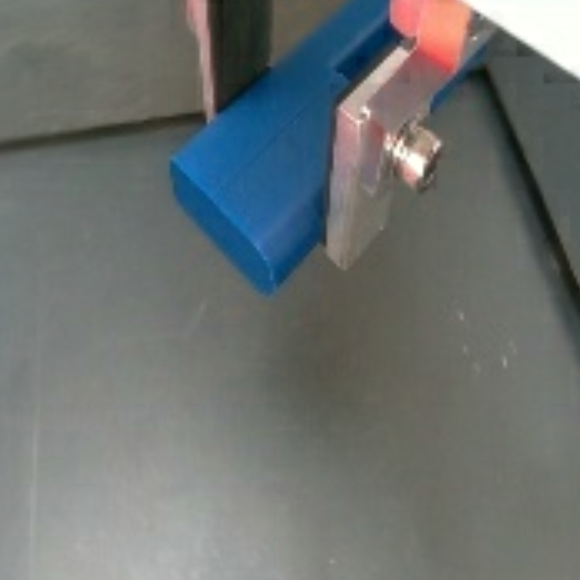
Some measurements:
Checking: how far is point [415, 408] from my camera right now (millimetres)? 229
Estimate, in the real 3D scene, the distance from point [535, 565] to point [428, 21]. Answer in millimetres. 171
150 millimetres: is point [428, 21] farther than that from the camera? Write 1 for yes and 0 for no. 0
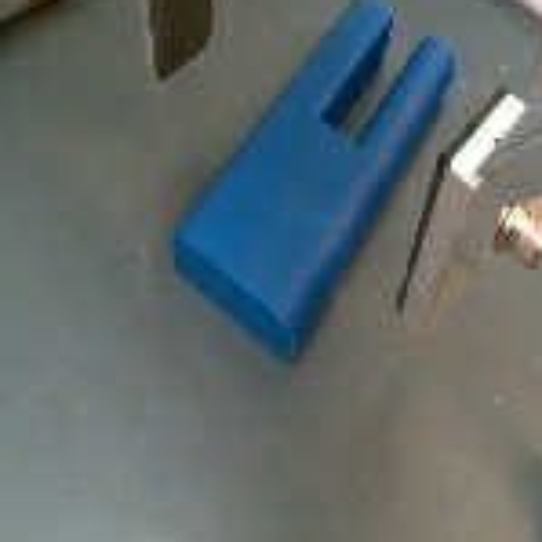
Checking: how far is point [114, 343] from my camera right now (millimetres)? 149
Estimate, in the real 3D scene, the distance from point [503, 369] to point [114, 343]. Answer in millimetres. 103
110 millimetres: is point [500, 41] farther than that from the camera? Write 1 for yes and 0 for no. 1
